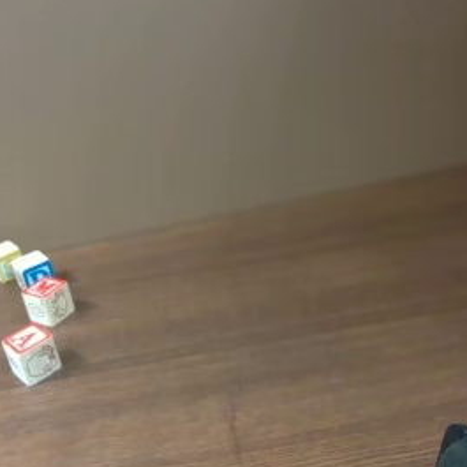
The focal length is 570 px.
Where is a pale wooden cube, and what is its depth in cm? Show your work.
Pixel: (50, 305)
Opposite edges: (26, 309), (70, 295)
Span in the image = sqrt((70 - 26)^2 + (309 - 295)^2) = 46 px
Physical span ≈ 3.9 cm
Distance = focal length * physical span / span in the image = 570 * 3.9 / 46 = 48.3 cm
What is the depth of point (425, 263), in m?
0.482
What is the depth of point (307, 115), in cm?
60.6
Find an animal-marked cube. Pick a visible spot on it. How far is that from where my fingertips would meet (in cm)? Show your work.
Where the fingertips would meet: pixel (159, 451), depth ≈ 9.5 cm
Animal-marked cube: pixel (30, 346), depth ≈ 42.2 cm
Ahead = object depth - fingertip depth = 42.2 - 9.5 = 32.7 cm
Right of the fingertips ≈ -9.5 cm
Down from the fingertips ≈ 4.2 cm
Straight-line distance = sqrt(ahead^2 + right^2 + down^2) = sqrt(32.7^2 + (-9.5)^2 + 4.2^2) = 34.3 cm
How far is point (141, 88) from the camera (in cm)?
57.7
